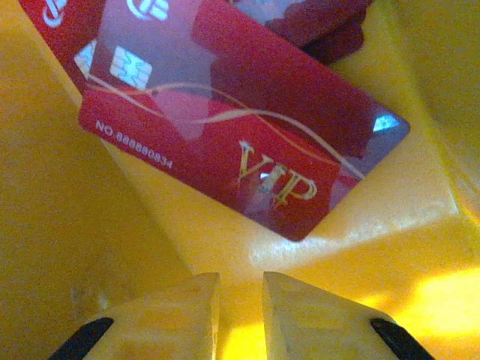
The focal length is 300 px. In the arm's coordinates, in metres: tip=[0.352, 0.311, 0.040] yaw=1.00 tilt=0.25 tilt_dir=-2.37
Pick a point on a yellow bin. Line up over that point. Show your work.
Yellow bin: at (94, 239)
Going straight down, the gripper lands at: (255, 249)
Gap right in the picture: about -0.043 m
Gap up in the picture: about 0.017 m
Picture right, in the arm's axes = (cos(yaw), sin(yaw)) = (cos(1.00), sin(1.00)) = (0.540, 0.841)
Picture up, in the arm's axes = (-sin(yaw), cos(yaw)) = (-0.841, 0.540)
Move = gap right * picture right + gap up * picture up = -0.043 * (0.540, 0.841) + 0.017 * (-0.841, 0.540) = (-0.038, -0.027) m
Goal = tip + move = (0.352, 0.311) + (-0.038, -0.027) = (0.314, 0.284) m
Distance to move = sqrt((-0.038)^2 + (-0.027)^2) = 0.047 m
Lined up already (within 0.02 m)? 0.047 >= 0.02, so no
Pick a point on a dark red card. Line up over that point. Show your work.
Dark red card: at (197, 90)
Going straight down, the gripper lands at: (255, 249)
Gap right in the picture: about -0.016 m
Gap up in the picture: about 0.058 m
Picture right, in the arm's axes = (cos(yaw), sin(yaw)) = (cos(1.00), sin(1.00)) = (0.540, 0.841)
Picture up, in the arm's axes = (-sin(yaw), cos(yaw)) = (-0.841, 0.540)
Move = gap right * picture right + gap up * picture up = -0.016 * (0.540, 0.841) + 0.058 * (-0.841, 0.540) = (-0.057, 0.018) m
Goal = tip + move = (0.352, 0.311) + (-0.057, 0.018) = (0.295, 0.329) m
Distance to move = sqrt((-0.057)^2 + 0.018^2) = 0.060 m
Lined up already (within 0.02 m)? 0.060 >= 0.02, so no
